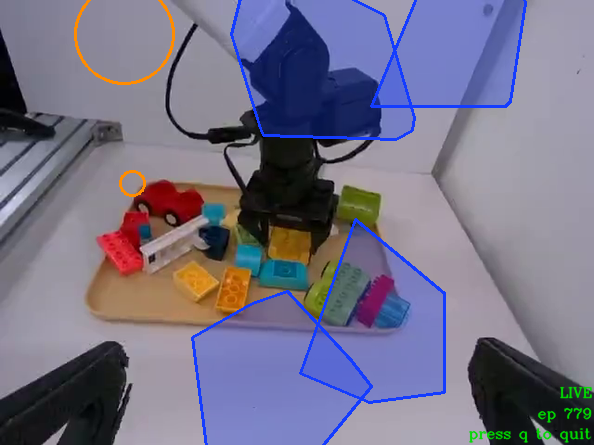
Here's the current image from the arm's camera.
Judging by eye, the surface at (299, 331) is 43 cm from the camera.
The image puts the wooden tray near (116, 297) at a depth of 42 cm.
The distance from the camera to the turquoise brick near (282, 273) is 46 cm.
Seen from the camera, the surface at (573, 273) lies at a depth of 44 cm.
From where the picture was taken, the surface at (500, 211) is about 59 cm away.
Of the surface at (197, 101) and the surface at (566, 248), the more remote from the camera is the surface at (197, 101).
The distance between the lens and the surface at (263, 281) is 46 cm.
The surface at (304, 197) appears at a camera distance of 42 cm.
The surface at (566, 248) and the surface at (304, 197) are 34 cm apart.
